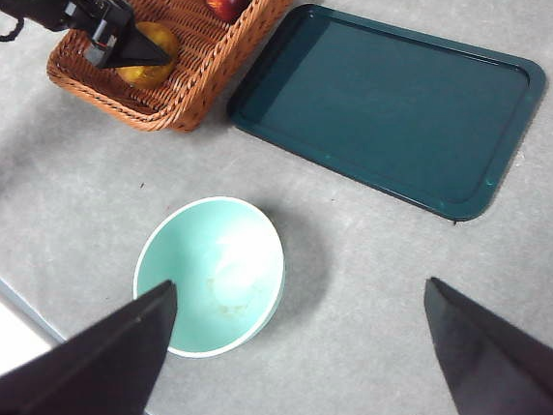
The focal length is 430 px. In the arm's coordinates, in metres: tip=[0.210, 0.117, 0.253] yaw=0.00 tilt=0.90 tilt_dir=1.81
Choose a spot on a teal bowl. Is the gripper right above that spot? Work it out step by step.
Teal bowl: pixel (218, 248)
Where the gripper would land: (389, 375)
Error right in the image ≈ -0.141 m
Error up in the image ≈ 0.107 m
Image right, in the arm's axes = (cos(yaw), sin(yaw)) = (cos(0.00), sin(0.00)) = (1.000, 0.000)
Image up, in the arm's axes = (-sin(yaw), cos(yaw)) = (0.000, 1.000)
Move = error right × image right + error up × image up = -0.141 × (1.000, 0.000) + 0.107 × (0.000, 1.000) = (-0.141, 0.107) m
Goal = tip + move = (0.210, 0.117) + (-0.141, 0.107) = (0.069, 0.224) m
Distance to move = √((-0.141)² + 0.107²) = 0.177 m
Lined up (within 0.02 m)? 0.177 ≥ 0.02, so no
